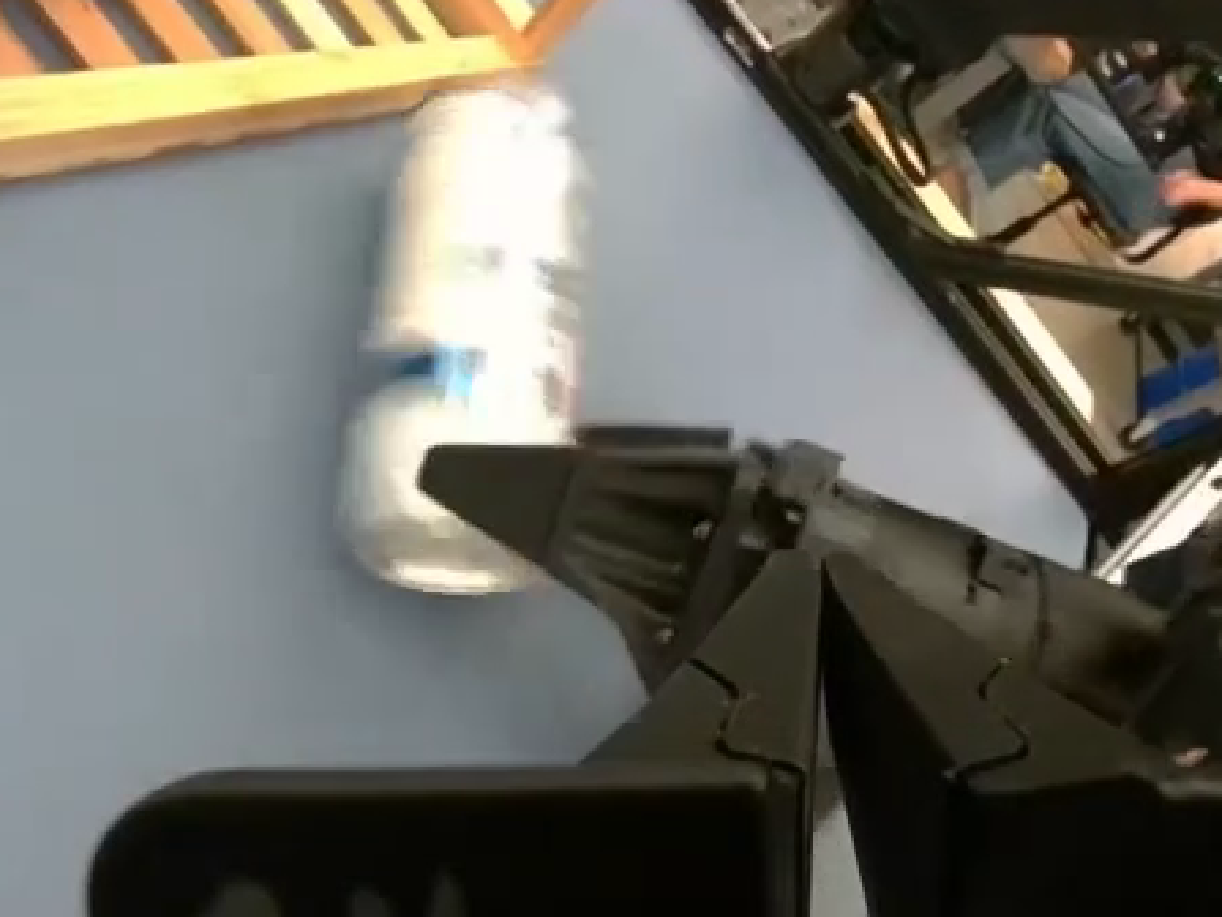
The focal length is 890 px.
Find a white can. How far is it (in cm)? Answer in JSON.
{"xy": [470, 337], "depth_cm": 24.7}
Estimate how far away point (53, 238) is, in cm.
22.4
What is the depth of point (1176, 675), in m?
0.193
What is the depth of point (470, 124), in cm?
28.6
